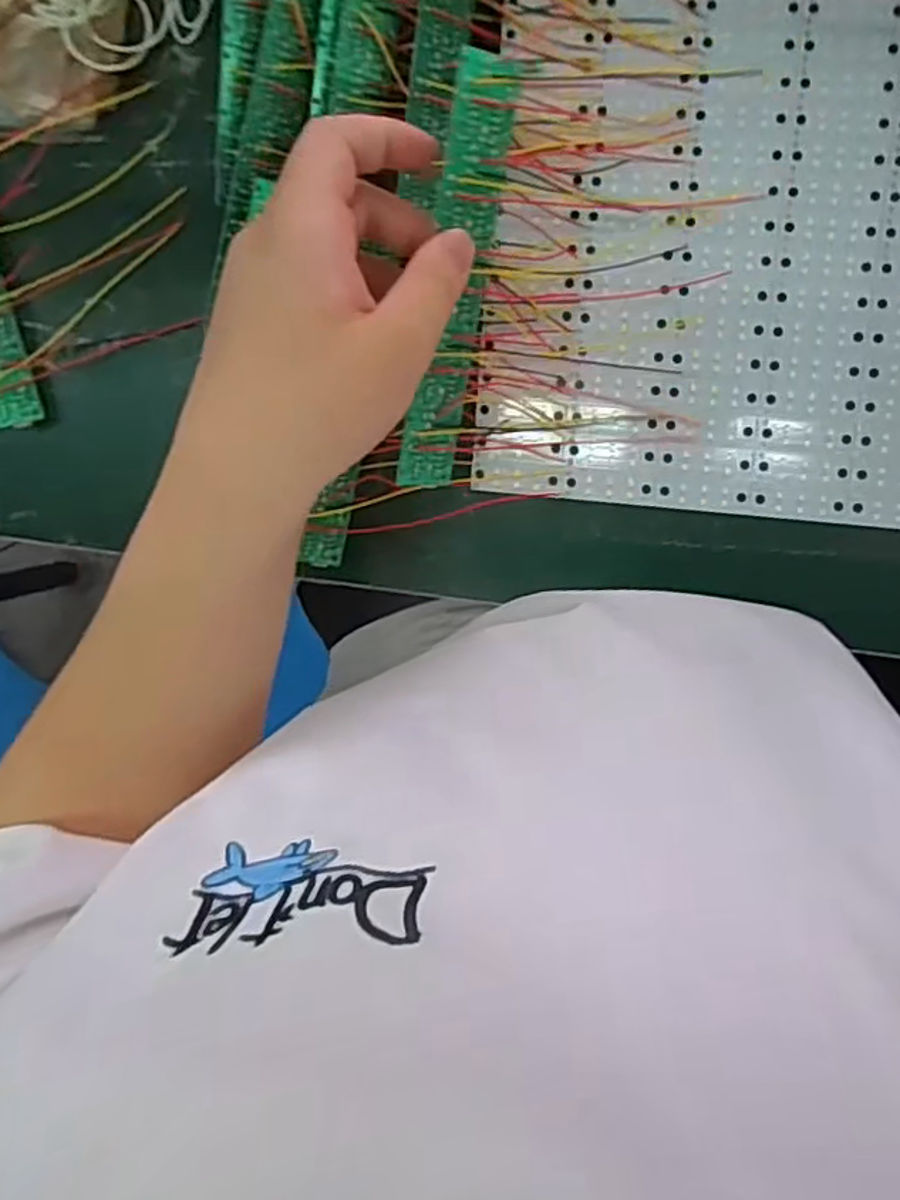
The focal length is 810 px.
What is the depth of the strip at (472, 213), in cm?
33.2
